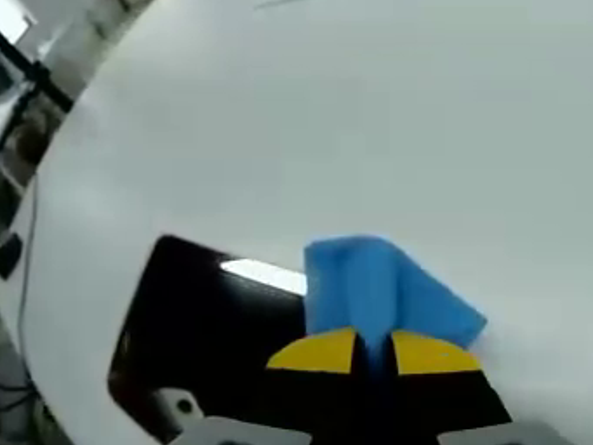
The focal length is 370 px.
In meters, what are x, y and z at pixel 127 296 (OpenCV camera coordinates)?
(-0.157, 0.072, 0.312)

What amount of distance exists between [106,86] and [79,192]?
0.260 metres

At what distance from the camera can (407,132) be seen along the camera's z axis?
243mm

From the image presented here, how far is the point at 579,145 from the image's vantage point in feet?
0.575

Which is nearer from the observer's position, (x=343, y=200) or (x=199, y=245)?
(x=343, y=200)

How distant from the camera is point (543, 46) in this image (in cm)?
21.3

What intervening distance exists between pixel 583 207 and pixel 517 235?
4.5 centimetres

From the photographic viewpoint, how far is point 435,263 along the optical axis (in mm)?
198

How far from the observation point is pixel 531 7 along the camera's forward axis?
0.232 meters

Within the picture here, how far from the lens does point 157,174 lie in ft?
1.201

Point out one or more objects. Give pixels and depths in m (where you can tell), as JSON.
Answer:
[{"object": "mirror", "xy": [190, 324]}, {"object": "round white table", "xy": [546, 106], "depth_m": 0.196}, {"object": "blue cleaning cloth", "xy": [376, 287], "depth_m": 0.121}]

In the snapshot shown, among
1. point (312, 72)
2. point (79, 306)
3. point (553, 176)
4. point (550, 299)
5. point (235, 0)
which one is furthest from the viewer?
point (235, 0)

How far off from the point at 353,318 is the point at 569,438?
5.39 inches

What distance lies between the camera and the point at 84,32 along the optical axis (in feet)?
11.790

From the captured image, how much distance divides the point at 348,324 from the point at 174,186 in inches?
10.54

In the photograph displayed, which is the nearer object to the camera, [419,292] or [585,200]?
[419,292]

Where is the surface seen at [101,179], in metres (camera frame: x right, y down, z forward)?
(-0.257, -0.045, 0.431)

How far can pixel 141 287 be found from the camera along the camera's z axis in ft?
0.981
